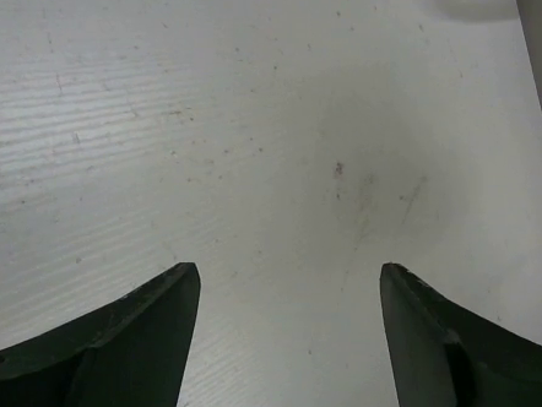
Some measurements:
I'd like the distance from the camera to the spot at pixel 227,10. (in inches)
around 10.6 in
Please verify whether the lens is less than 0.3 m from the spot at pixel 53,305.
yes
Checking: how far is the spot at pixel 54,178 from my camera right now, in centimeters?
around 20.1 cm
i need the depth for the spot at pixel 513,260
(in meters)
around 0.466 m
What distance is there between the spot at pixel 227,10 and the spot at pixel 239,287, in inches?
around 6.0 in
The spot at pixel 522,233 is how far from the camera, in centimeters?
around 48.8 cm
